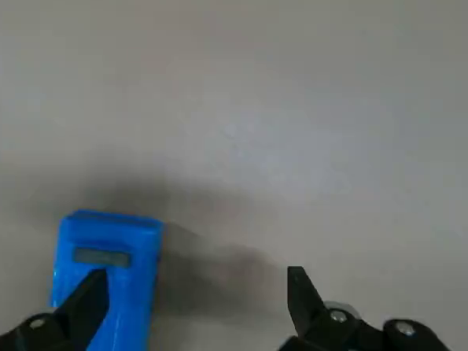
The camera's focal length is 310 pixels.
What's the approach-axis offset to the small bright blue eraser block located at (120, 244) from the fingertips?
The forward offset of the small bright blue eraser block located at (120, 244) from the gripper's fingertips along the tool axis is 0.3 in.

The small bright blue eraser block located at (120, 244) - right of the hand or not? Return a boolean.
False

